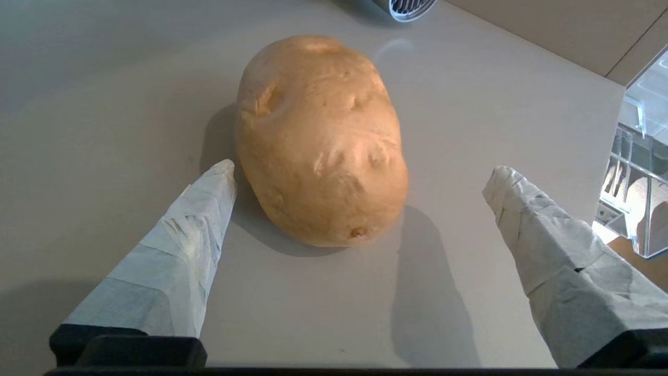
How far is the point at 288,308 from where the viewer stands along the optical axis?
10.4 centimetres

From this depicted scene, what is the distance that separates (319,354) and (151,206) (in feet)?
0.250

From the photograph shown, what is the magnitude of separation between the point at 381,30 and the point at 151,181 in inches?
6.72

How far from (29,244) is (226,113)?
0.278 feet

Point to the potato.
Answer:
(320, 141)

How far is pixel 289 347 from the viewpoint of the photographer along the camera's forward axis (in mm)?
97

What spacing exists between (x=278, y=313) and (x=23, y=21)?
0.648 feet

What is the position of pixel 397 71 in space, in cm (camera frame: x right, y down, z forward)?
(3.9, -6.8, 19.4)

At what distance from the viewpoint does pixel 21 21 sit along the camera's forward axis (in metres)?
0.173

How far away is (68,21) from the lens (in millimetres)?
178

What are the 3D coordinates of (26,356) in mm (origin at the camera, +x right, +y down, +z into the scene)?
(-80, 44, 90)

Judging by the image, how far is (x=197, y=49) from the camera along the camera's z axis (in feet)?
0.584

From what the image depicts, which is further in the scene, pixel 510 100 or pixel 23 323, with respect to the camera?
pixel 510 100

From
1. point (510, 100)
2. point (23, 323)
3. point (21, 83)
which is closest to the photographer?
point (23, 323)

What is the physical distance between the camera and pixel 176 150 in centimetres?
13.6

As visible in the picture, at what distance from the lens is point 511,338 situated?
0.112 m

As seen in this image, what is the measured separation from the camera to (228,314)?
0.101m

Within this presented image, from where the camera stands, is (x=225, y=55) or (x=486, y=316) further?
(x=225, y=55)
